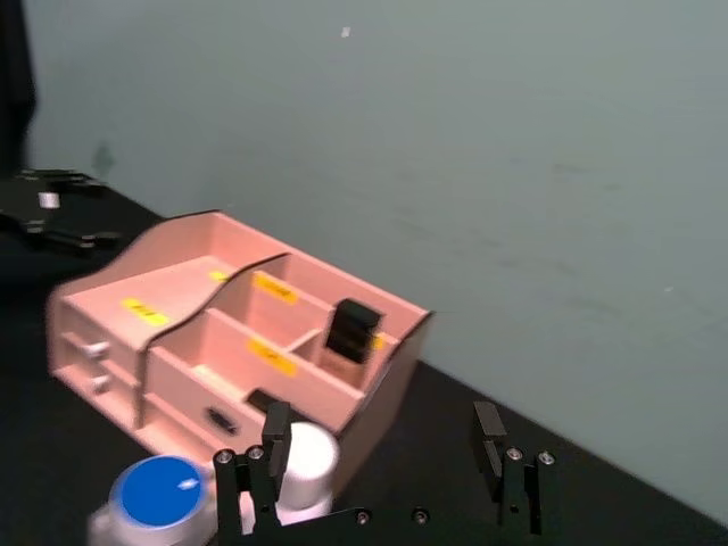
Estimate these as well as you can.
point <155, 287> distance from viewpoint: 437mm
point <454, 375> range from camera: 598mm
pixel of the bottle: <305, 461>
